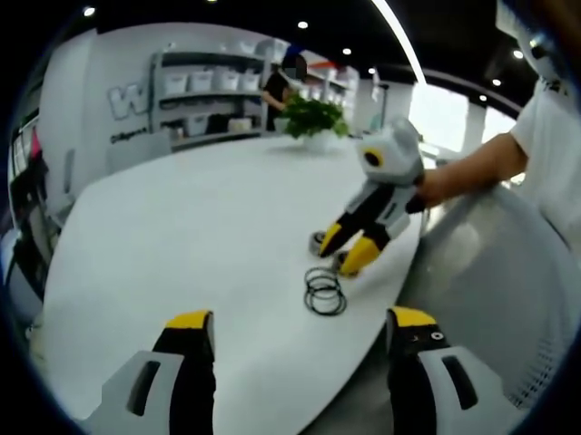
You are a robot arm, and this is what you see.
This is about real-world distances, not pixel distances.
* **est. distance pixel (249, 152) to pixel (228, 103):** 216 centimeters
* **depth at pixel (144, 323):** 15 centimeters
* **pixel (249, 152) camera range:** 87 centimeters
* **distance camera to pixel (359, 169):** 75 centimeters
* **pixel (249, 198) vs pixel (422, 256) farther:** pixel (249, 198)
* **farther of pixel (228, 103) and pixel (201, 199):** pixel (228, 103)
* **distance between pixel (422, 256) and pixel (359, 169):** 51 centimeters
